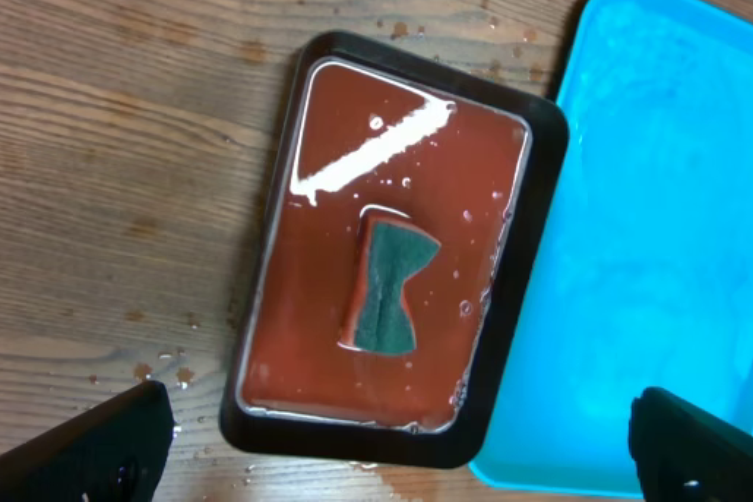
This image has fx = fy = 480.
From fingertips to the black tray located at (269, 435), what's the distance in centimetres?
That's about 27.6 cm.
